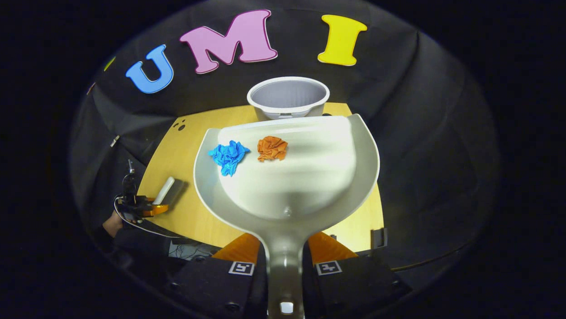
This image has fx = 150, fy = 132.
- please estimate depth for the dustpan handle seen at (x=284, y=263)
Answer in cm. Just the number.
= 8.0
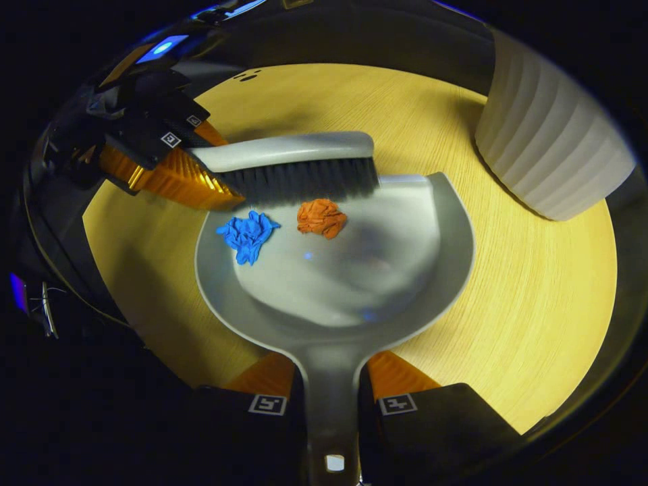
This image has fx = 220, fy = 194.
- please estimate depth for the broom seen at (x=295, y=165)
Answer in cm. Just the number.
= 14.5
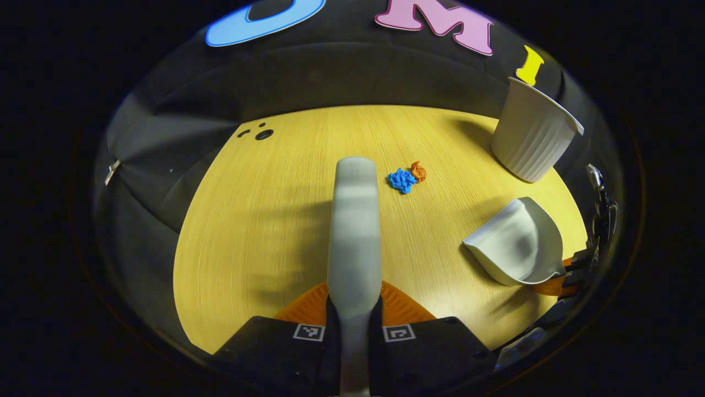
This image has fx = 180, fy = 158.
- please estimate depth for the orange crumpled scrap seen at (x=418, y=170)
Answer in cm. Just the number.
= 28.4
